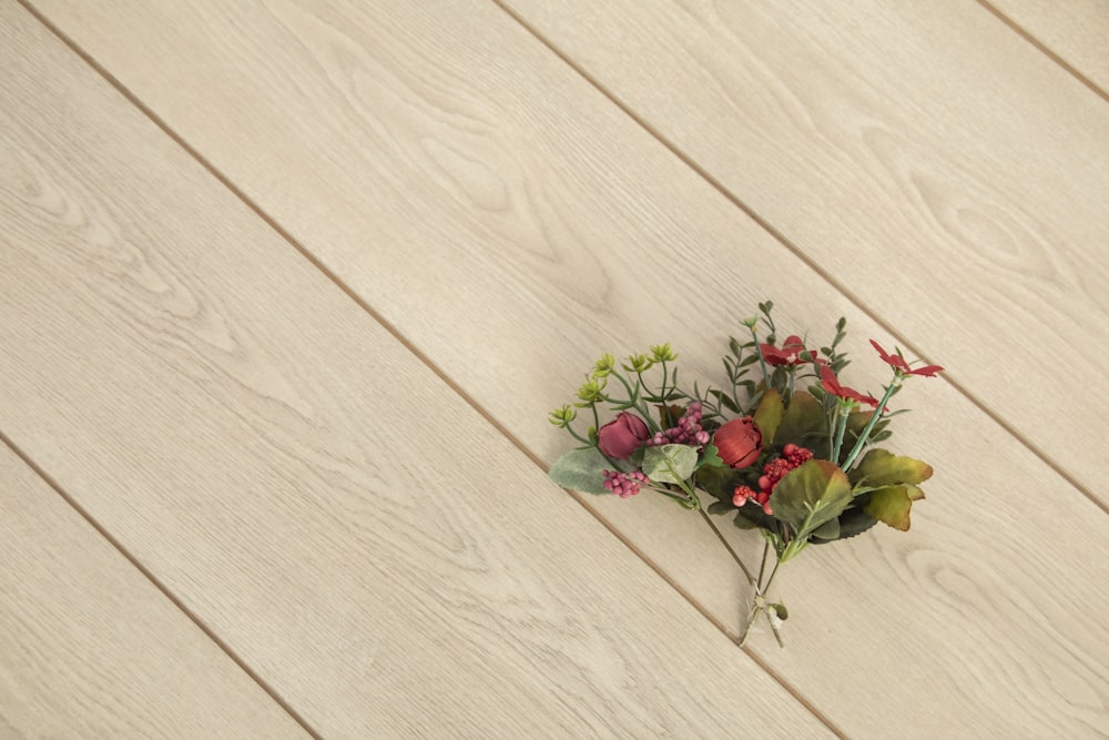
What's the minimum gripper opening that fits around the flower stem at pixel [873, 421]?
around 0.4 centimeters
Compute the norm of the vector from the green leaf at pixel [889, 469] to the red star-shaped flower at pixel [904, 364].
around 7.1 centimeters
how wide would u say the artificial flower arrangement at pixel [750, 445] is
around 23.6 centimeters
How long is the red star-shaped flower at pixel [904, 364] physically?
around 4.2 centimeters
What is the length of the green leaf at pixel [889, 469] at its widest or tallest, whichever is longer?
around 4.7 centimeters
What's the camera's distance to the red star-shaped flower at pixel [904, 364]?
around 87.5 centimeters
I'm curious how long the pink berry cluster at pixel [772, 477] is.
around 5.5 centimeters
